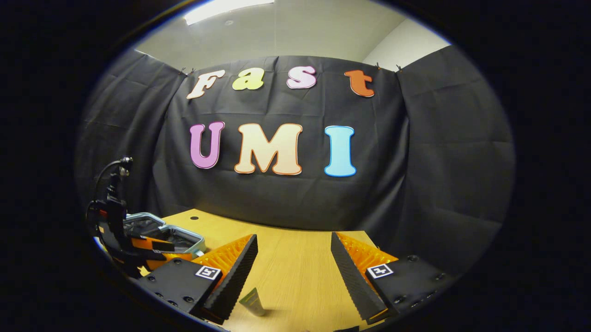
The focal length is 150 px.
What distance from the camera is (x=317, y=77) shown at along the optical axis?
0.774 m

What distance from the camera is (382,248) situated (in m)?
0.772

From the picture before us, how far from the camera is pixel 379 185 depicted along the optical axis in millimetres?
757

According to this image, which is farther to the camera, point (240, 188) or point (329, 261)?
point (240, 188)

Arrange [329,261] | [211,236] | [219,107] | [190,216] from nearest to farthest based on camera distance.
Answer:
[329,261] → [211,236] → [190,216] → [219,107]

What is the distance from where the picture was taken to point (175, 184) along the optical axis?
790 mm

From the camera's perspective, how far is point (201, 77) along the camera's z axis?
2.625 ft

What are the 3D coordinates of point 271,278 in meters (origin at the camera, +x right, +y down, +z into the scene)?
(-0.079, 0.402, 0.349)

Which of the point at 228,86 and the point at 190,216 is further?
the point at 228,86

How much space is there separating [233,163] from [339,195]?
61.1 centimetres

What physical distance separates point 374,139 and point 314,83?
53.4 cm

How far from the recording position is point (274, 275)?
37.1 centimetres

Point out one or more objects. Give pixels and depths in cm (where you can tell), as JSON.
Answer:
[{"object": "small tube", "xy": [251, 302]}, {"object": "open suitcase", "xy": [184, 237], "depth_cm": 41.3}]

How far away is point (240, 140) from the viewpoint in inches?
30.56

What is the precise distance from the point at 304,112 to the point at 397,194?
805 millimetres

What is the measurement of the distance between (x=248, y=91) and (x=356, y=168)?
0.847 meters

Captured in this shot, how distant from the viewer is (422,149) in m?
0.630

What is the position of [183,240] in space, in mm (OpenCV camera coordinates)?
(-469, 339, 411)
